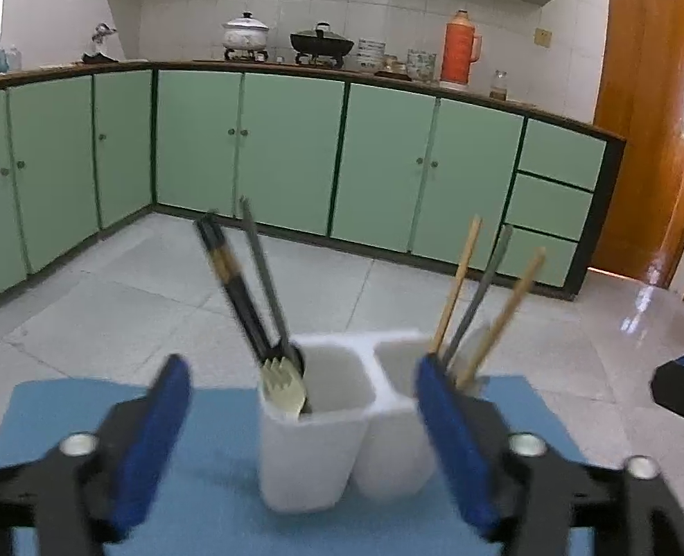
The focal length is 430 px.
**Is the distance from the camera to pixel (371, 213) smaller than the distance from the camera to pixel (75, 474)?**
No.

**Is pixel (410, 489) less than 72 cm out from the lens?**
Yes.

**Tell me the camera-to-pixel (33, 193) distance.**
Around 119.9 cm.

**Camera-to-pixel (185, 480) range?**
Around 30.0 cm.

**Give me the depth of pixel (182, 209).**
Around 204.4 cm.

